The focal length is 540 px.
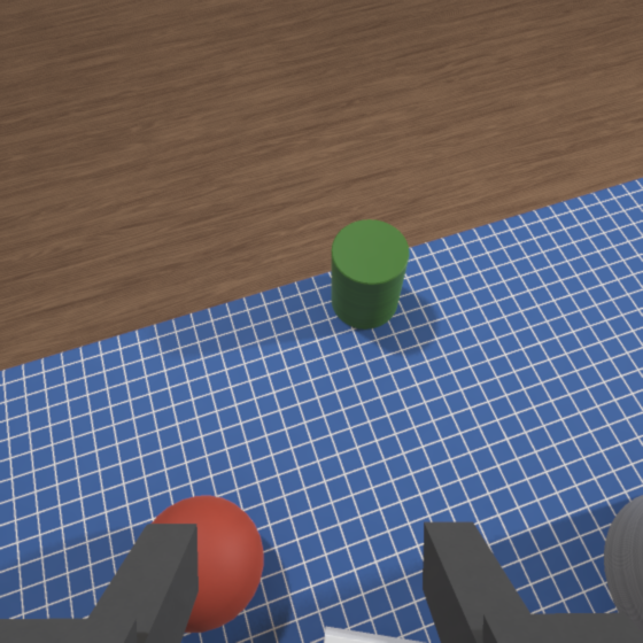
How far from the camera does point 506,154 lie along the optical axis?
1.48 meters

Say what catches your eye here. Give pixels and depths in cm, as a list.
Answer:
- ball (219, 558): 22.2 cm
- cylinder (368, 272): 28.1 cm

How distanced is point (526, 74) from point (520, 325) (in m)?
1.57

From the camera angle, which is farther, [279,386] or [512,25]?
[512,25]

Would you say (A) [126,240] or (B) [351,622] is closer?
(B) [351,622]

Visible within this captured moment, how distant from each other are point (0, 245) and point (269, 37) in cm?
102.0

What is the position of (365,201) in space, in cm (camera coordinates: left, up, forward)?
(-11.6, 31.5, 140.9)

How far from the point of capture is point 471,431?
298 millimetres

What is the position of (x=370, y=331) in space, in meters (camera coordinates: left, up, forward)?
(-0.030, -0.006, 0.326)

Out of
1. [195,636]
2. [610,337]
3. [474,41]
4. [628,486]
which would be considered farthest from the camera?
[474,41]

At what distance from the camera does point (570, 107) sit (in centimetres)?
155.1

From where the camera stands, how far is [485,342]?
32.2cm

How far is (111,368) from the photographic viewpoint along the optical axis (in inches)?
12.51

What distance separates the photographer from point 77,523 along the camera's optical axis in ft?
0.92

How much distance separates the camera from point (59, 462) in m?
0.29

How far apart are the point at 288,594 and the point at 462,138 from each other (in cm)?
145.7

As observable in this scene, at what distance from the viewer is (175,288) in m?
1.30

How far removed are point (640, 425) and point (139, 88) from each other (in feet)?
5.50
